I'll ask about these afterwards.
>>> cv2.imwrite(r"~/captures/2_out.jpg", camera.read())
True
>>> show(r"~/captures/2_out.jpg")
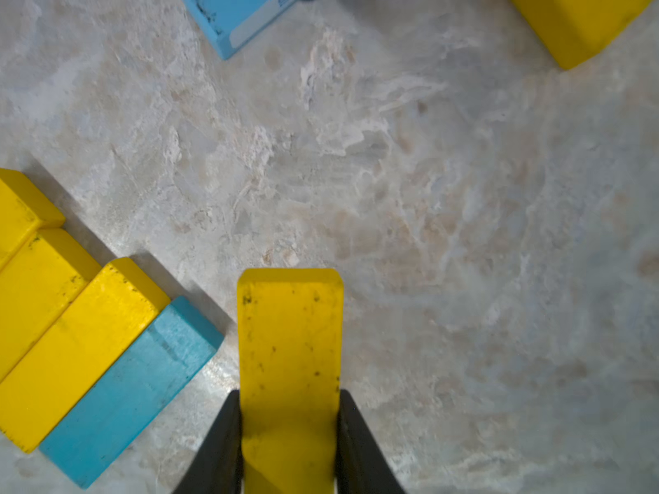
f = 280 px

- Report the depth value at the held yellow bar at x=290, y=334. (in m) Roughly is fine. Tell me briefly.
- 0.07 m, roughly.
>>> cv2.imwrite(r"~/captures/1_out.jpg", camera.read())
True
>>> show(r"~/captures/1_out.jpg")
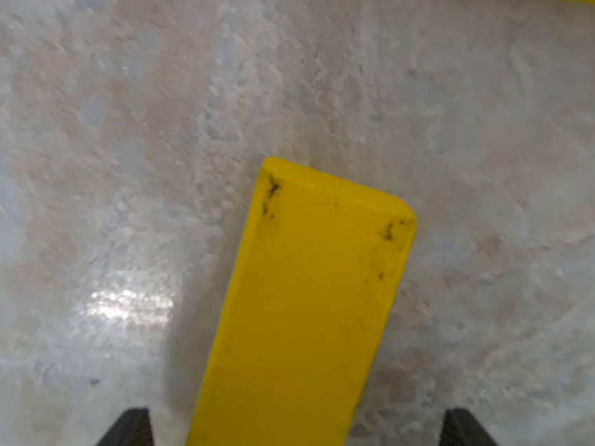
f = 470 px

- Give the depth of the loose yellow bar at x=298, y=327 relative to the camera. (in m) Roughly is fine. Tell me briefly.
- Roughly 0.09 m.
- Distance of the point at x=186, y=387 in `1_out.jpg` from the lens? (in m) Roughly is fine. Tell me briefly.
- 0.11 m from the camera.
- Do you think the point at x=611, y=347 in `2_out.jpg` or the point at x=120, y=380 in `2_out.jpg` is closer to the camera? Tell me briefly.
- Looks like the point at x=120, y=380 in `2_out.jpg`.
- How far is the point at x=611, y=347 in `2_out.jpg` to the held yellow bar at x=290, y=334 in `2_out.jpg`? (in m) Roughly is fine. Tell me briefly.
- ~0.17 m
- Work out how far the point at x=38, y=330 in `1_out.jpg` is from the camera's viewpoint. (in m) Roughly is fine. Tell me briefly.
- 0.11 m from the camera.
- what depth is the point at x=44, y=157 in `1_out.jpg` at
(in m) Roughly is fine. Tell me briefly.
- Roughly 0.10 m from the viewpoint.
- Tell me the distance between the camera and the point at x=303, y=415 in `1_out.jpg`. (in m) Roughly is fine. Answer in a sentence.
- I'd estimate 0.09 m.
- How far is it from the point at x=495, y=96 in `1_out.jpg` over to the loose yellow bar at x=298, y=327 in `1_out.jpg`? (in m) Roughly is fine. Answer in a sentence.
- It's about 0.06 m.
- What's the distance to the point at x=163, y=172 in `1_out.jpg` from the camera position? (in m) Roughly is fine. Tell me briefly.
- Depth: 0.10 m.
